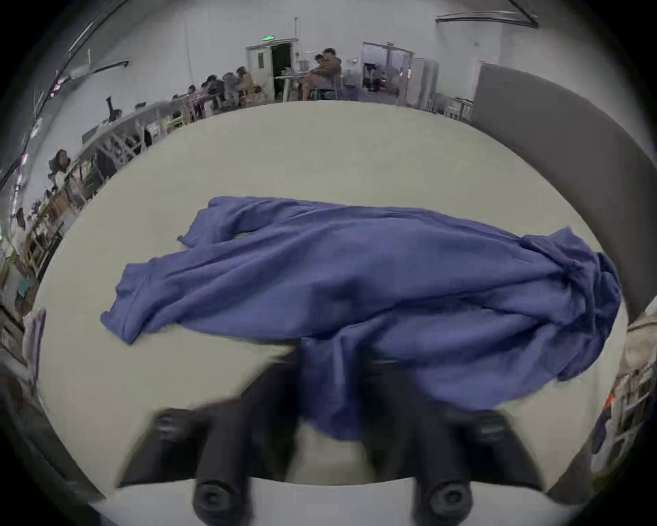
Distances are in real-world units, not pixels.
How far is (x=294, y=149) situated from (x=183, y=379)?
0.37m

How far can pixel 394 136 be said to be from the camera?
39.4 centimetres

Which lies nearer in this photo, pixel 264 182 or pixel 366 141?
pixel 264 182

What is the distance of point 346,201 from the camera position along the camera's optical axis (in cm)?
20.8

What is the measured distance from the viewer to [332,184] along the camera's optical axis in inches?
9.12

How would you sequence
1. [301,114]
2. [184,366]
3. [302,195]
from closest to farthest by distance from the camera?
[184,366] → [302,195] → [301,114]

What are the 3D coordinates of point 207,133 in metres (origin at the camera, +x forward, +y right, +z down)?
(0.513, -0.441, -0.475)

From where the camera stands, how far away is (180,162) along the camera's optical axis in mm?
336

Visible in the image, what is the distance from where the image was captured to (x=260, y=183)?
237 mm

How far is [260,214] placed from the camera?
0.452 feet

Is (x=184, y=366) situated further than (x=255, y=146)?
No

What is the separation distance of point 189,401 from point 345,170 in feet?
1.01

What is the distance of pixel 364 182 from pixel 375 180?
0.052ft

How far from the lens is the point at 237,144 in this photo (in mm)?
359

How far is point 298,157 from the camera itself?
0.29 metres

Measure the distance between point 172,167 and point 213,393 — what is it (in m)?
0.49

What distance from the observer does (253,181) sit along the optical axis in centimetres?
24.1

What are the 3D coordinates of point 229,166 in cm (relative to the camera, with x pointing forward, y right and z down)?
(28.1, -17.0, -16.7)

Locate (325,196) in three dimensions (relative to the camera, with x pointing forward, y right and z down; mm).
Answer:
(213, -3, -76)

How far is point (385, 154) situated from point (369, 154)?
32 mm

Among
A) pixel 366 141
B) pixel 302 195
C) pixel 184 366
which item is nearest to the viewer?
pixel 184 366

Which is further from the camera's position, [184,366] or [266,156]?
[266,156]

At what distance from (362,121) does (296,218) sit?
0.55 meters
